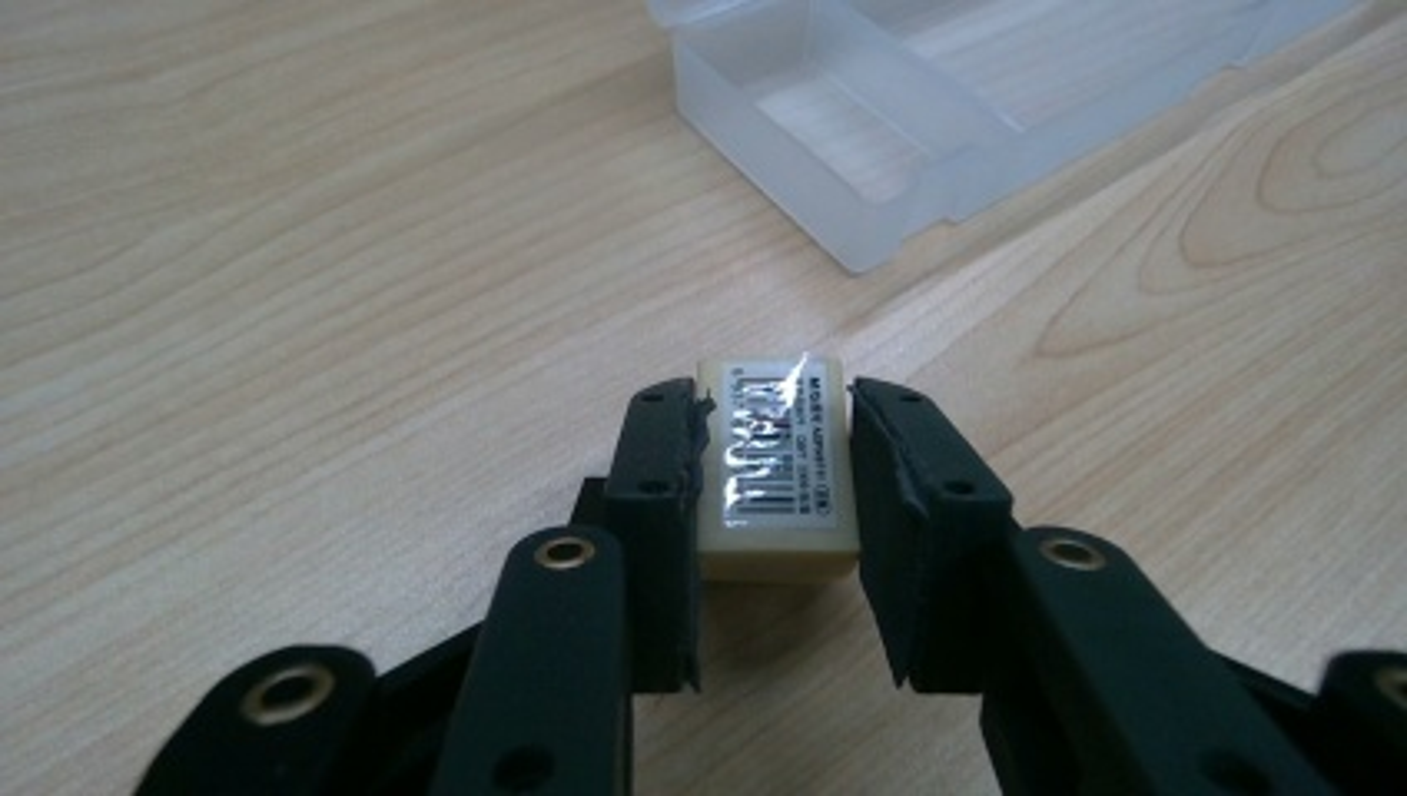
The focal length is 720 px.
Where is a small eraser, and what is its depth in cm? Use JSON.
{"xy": [774, 465], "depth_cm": 9.2}
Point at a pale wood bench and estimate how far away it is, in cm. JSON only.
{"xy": [300, 250], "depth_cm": 15.4}
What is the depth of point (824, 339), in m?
0.142
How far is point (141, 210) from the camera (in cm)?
16.0
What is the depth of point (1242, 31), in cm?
19.3
